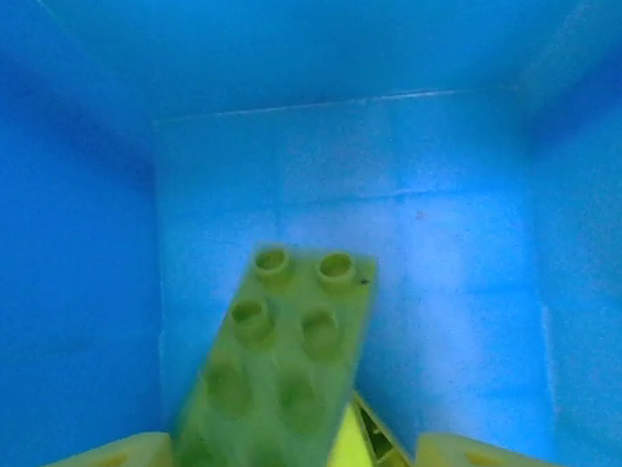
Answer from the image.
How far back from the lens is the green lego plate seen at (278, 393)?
about 10.8 cm
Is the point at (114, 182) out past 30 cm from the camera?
no
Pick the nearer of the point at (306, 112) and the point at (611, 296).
the point at (611, 296)
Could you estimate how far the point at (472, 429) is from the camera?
about 17.2 cm
